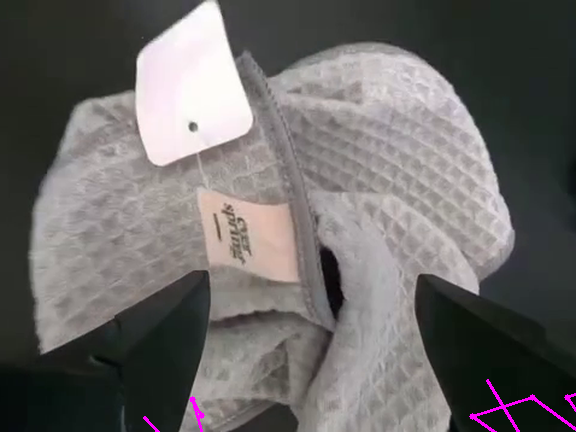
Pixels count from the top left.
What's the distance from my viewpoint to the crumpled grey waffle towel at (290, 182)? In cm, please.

11.8

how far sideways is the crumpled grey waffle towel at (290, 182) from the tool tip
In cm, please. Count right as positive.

-0.7

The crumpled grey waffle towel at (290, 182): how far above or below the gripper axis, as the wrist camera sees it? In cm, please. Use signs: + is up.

2.5

